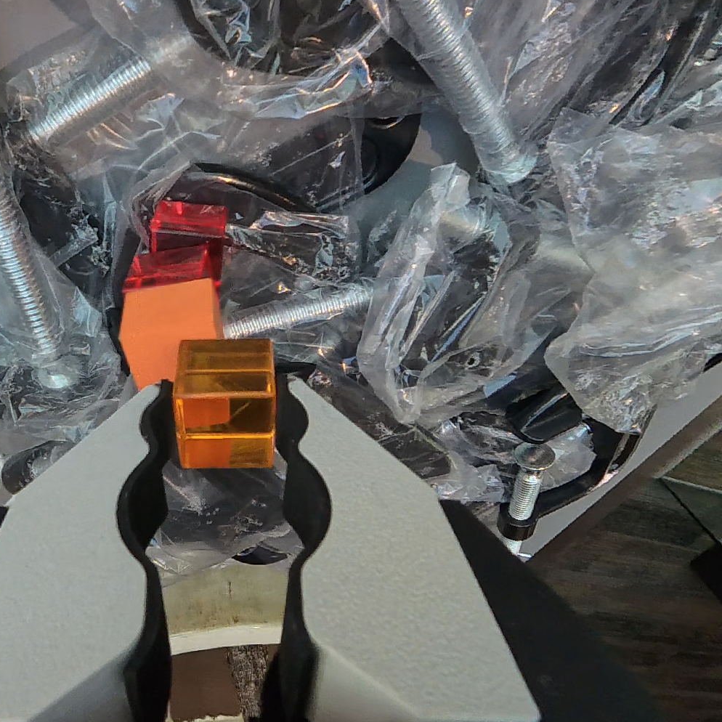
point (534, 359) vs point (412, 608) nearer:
Point (412, 608).
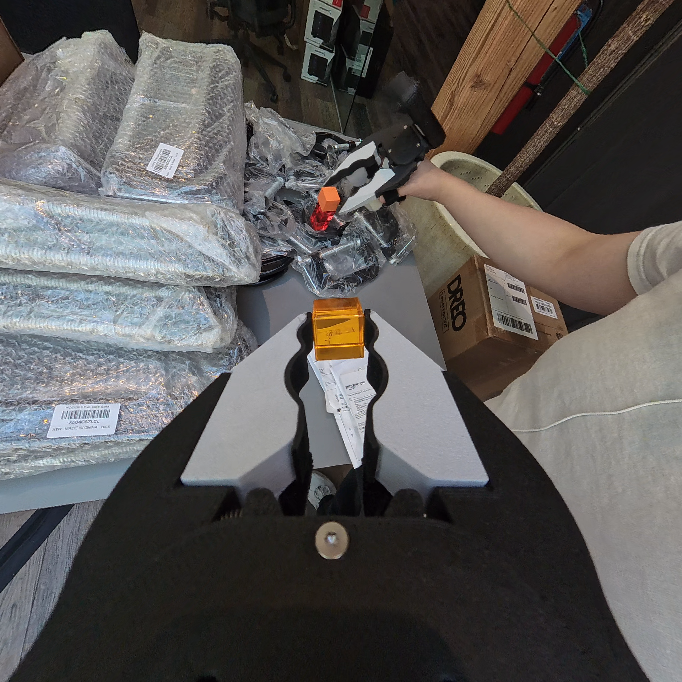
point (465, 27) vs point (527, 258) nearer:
Point (527, 258).
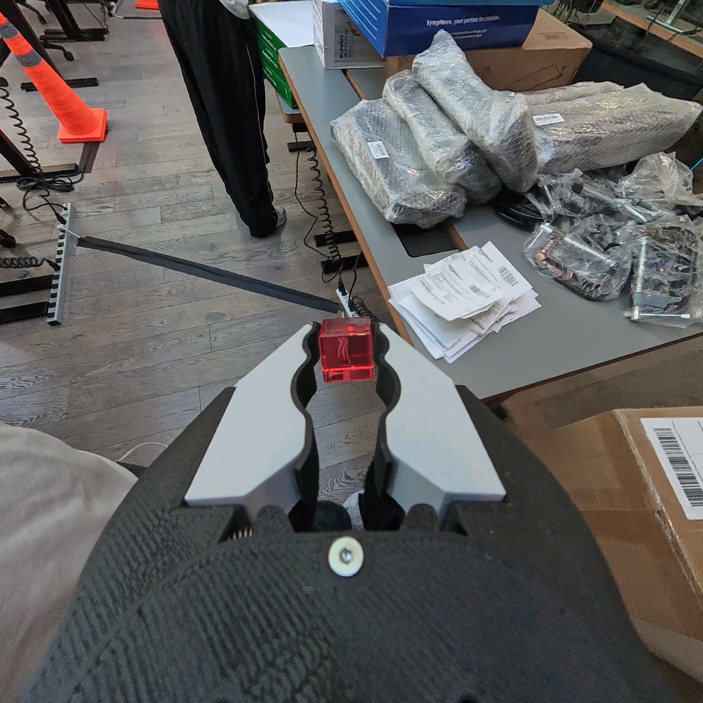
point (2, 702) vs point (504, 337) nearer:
Point (2, 702).
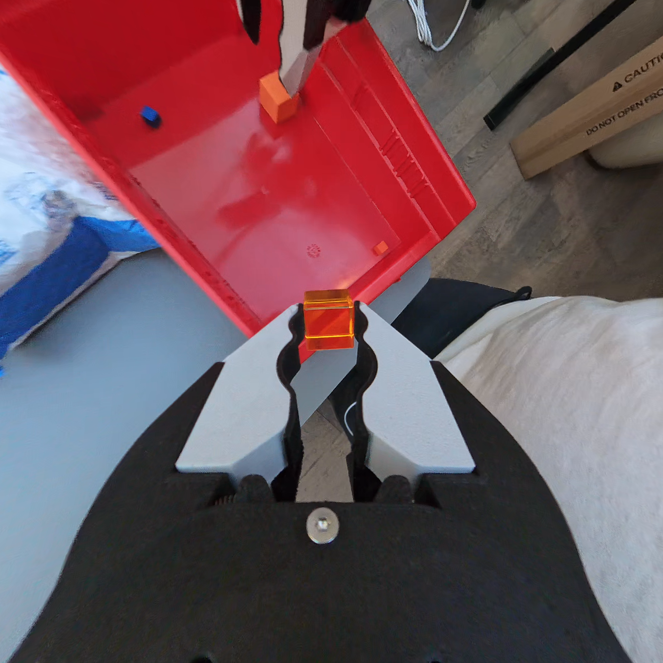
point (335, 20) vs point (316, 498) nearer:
Point (335, 20).
